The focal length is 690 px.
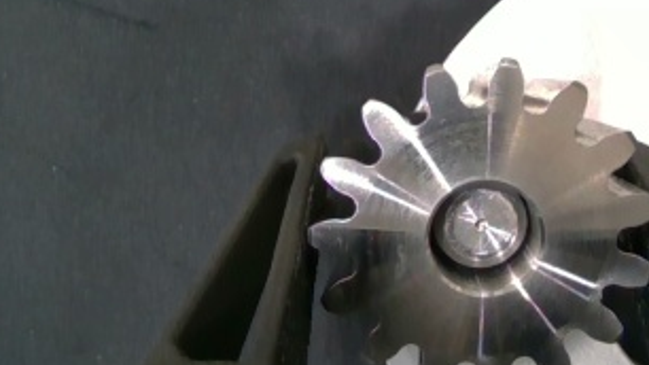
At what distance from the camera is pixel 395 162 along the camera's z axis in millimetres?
99

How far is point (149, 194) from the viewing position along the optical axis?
14.1 centimetres

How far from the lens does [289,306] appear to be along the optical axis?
8.8 cm

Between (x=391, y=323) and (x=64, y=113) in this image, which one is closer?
(x=391, y=323)

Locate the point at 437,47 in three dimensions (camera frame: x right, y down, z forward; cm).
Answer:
(2.2, -2.6, 13.1)

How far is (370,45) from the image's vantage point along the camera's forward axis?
0.132 meters

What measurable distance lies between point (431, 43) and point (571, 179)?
1.84 inches

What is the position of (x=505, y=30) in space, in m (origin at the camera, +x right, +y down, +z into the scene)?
(0.032, -0.027, 0.120)

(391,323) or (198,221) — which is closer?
(391,323)

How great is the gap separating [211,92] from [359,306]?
0.188 feet

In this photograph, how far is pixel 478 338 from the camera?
0.098 metres

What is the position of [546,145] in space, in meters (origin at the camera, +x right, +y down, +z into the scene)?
(0.032, -0.005, 0.095)

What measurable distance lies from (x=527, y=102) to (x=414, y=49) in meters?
0.036

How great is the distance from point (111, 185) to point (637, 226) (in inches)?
3.89

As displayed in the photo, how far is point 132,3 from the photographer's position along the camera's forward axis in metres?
0.137

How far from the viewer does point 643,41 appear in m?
0.117

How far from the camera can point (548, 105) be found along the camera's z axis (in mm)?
97

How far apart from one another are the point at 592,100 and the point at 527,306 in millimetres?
44

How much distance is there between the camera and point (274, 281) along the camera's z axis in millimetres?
88

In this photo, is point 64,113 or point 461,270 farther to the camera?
point 64,113
